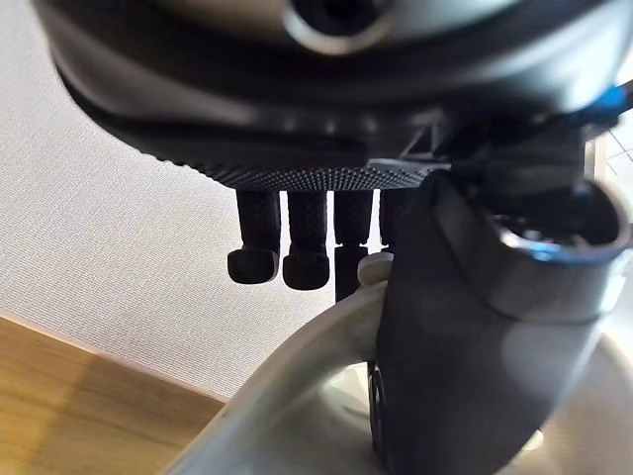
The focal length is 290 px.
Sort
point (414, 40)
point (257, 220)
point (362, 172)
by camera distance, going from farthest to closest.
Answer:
point (257, 220)
point (362, 172)
point (414, 40)

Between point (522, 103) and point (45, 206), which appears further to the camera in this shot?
point (45, 206)

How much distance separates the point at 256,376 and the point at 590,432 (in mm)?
97

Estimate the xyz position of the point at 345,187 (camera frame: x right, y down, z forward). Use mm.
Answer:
(5, -19, 86)

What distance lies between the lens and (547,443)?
0.087 metres

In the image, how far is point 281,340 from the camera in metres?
0.184

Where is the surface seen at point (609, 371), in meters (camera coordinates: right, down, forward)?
(0.070, 0.030, 0.072)

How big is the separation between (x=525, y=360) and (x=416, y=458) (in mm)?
34

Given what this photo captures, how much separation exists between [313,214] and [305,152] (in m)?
0.068

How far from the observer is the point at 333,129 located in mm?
49

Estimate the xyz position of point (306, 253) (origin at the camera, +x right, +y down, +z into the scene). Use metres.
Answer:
(-0.010, 0.001, 0.127)

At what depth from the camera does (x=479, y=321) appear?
0.047m

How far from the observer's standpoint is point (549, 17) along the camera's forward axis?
3.8 centimetres

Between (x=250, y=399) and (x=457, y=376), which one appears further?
(x=250, y=399)

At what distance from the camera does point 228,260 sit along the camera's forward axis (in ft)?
0.414

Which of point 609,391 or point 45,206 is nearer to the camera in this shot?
point 609,391

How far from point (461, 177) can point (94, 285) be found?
0.150 metres

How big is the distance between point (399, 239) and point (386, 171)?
1.7cm

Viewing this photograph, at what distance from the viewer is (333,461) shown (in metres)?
0.079

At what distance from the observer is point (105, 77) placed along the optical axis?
0.141ft

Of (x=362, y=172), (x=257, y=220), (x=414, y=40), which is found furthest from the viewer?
(x=257, y=220)

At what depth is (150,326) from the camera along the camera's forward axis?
138 mm

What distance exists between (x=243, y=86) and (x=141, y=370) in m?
0.134
